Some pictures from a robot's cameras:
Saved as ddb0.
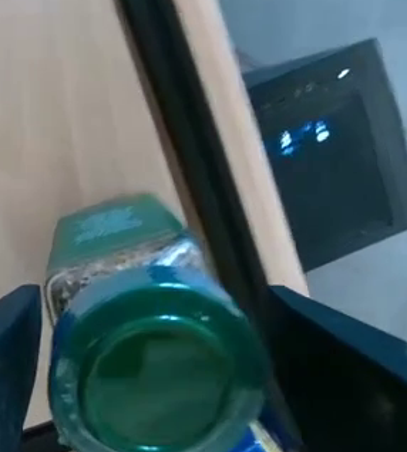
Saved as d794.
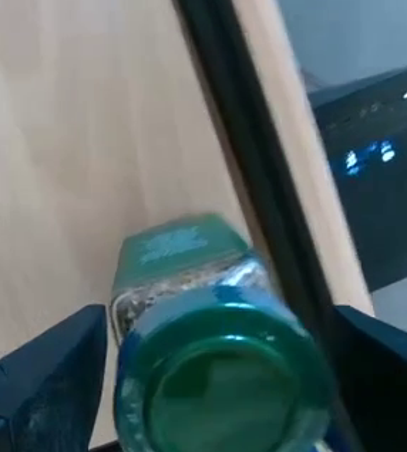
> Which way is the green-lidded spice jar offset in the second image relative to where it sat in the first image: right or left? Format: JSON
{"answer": "right"}
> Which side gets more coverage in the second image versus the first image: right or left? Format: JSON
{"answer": "left"}
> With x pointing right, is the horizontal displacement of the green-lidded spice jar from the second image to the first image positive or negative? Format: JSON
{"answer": "negative"}
